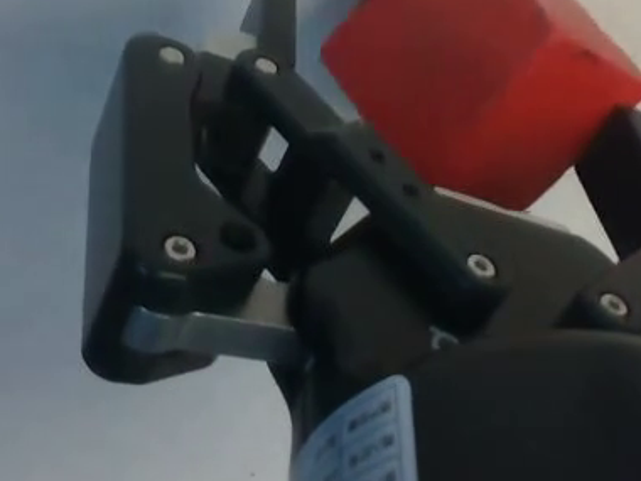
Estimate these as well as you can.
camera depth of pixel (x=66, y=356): 0.386 metres
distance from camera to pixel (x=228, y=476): 0.452 metres
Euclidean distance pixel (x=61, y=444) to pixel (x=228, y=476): 0.073 metres
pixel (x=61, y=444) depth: 0.427 metres
